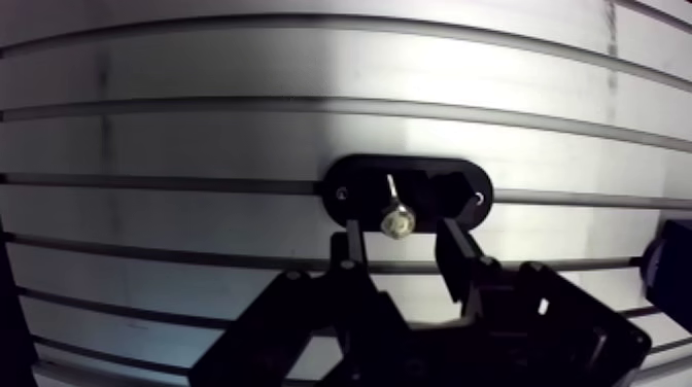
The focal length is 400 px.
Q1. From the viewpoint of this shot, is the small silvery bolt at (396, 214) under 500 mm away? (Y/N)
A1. Y.

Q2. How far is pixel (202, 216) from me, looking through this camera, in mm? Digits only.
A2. 241

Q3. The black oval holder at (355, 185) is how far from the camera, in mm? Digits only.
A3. 224

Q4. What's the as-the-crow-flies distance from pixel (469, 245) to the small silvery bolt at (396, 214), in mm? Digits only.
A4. 45

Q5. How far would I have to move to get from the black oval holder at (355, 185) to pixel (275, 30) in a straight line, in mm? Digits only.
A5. 102

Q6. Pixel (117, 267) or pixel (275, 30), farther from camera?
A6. pixel (117, 267)

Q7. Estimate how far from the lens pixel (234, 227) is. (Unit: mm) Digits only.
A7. 243

